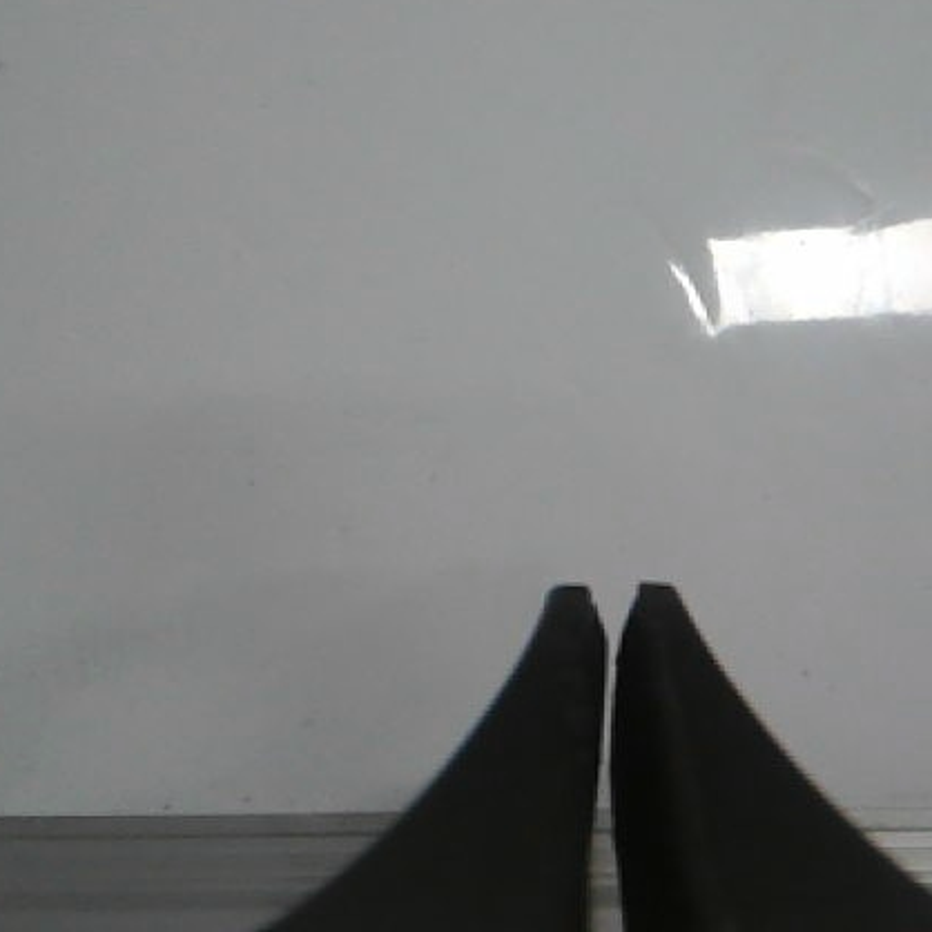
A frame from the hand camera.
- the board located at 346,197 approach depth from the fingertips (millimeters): 77
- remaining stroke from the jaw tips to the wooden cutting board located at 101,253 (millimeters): wooden cutting board not visible
